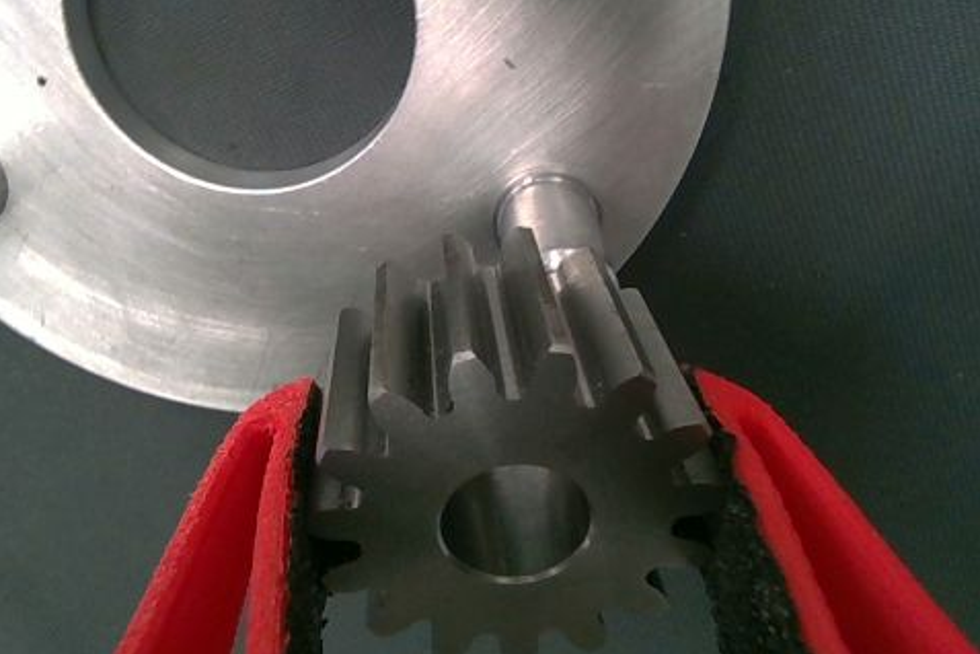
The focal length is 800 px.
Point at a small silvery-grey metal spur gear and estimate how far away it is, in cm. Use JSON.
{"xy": [512, 437], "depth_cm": 7.4}
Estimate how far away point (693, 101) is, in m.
0.113
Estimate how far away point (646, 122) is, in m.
0.114
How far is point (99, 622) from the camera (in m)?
0.171
